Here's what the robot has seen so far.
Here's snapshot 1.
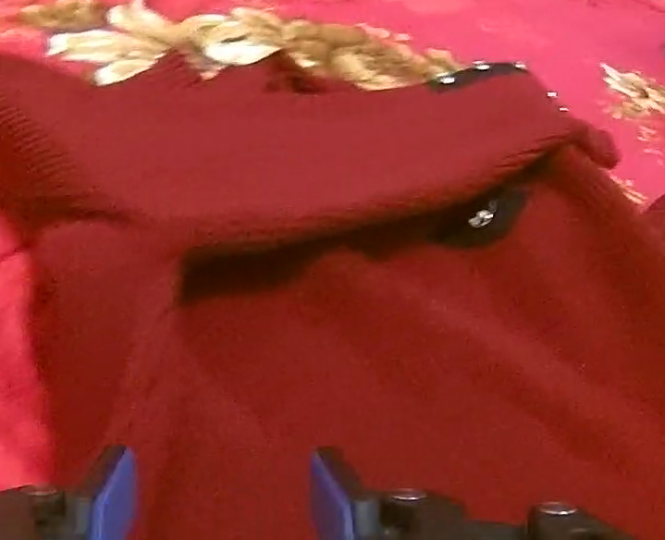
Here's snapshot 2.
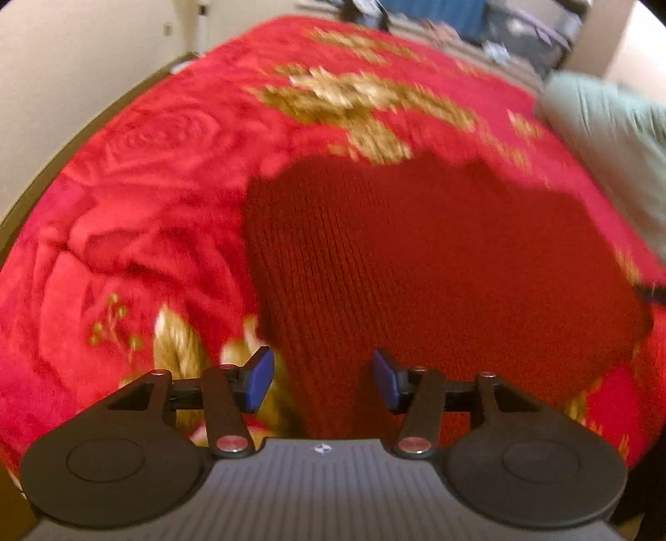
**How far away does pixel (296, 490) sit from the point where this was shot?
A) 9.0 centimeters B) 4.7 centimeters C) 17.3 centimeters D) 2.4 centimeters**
B)

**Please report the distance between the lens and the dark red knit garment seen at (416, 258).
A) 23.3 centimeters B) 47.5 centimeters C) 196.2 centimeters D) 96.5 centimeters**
A)

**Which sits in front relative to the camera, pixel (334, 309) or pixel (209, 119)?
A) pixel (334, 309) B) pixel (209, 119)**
A)

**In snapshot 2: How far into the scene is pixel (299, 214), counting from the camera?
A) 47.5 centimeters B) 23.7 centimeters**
B)

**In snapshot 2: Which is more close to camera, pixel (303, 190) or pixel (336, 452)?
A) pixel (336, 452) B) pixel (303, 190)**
A)

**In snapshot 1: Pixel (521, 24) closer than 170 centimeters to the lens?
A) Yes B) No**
A)

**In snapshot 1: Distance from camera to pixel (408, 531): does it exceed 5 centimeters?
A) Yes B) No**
A)

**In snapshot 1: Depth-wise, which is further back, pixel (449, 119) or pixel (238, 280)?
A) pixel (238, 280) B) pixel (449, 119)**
B)

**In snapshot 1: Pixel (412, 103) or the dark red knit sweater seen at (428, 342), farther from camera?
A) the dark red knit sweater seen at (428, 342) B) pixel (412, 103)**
B)

